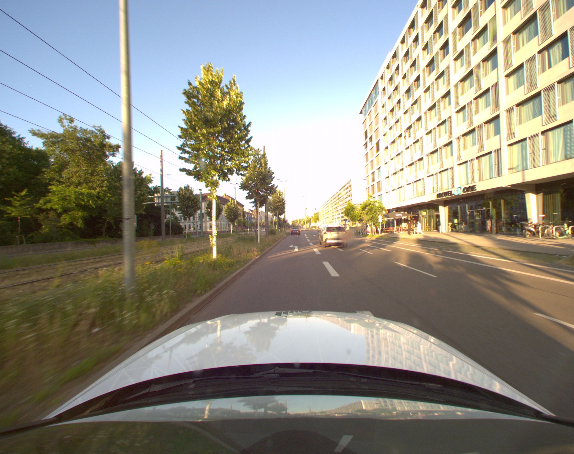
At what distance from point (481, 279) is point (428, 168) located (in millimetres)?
27970

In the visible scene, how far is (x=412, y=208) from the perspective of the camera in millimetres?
38555

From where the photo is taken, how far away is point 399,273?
7.29 meters

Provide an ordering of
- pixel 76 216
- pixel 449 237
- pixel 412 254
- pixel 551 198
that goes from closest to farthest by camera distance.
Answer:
pixel 412 254, pixel 449 237, pixel 76 216, pixel 551 198

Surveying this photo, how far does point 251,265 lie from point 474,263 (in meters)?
8.96

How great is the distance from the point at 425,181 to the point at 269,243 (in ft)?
81.6

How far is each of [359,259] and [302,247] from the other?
6578 millimetres

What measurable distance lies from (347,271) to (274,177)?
42.5ft

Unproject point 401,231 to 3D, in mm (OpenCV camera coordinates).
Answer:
(18006, 774, 35478)

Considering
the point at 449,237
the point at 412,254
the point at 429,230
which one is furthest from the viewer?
the point at 429,230

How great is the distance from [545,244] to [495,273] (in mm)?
10371

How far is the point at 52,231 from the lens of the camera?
81.3 ft

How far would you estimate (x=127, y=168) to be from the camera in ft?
13.1

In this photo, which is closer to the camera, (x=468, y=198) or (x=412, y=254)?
(x=412, y=254)

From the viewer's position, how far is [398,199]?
3873 cm

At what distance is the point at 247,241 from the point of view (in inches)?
742

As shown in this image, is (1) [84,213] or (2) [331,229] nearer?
(2) [331,229]

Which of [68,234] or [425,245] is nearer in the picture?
[425,245]

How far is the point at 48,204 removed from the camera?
88.8ft

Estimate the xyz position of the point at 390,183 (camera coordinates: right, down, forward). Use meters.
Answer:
(19.03, -7.93, 41.35)

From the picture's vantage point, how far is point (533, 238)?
1621cm

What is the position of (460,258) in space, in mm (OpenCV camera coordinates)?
(8131, 1450, 10523)

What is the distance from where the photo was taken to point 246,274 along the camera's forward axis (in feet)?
24.1
